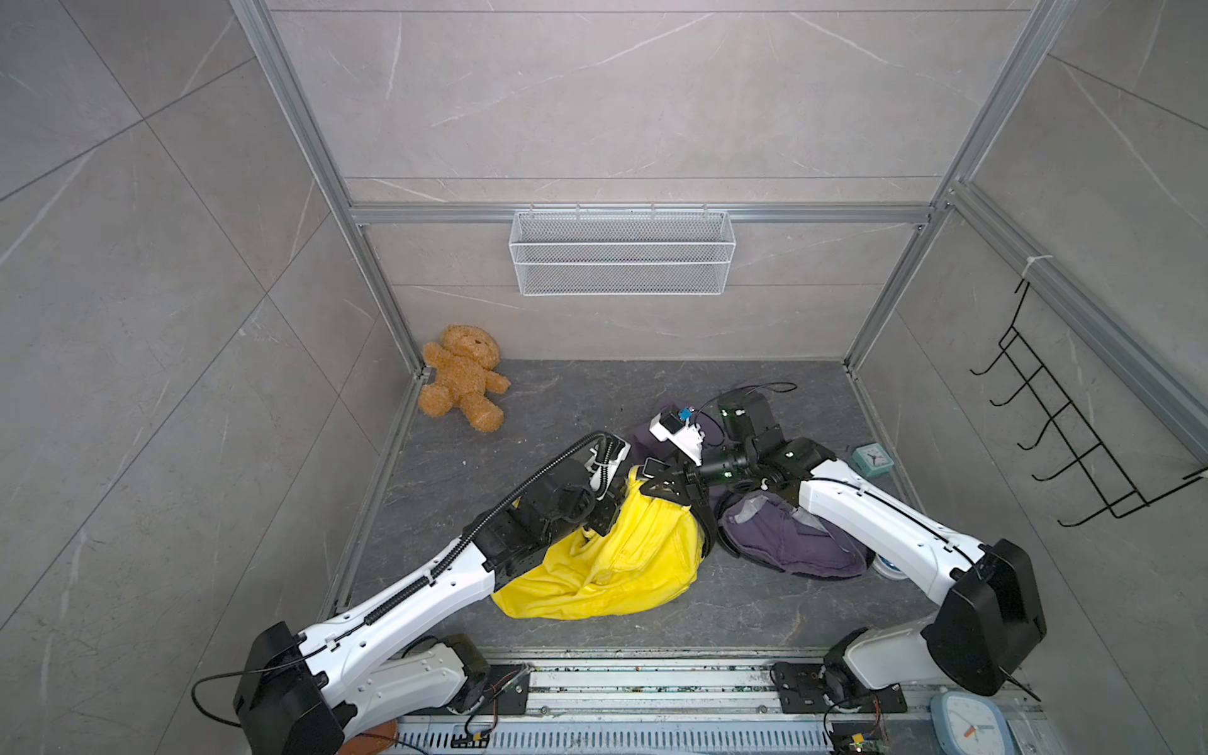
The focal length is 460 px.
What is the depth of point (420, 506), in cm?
96.7
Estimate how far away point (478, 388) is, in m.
1.11
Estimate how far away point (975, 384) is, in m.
0.86
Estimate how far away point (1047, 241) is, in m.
0.73
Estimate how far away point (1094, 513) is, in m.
0.62
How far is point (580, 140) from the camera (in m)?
0.84
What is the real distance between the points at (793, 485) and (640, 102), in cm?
68.1
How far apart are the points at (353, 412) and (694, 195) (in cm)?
84.1
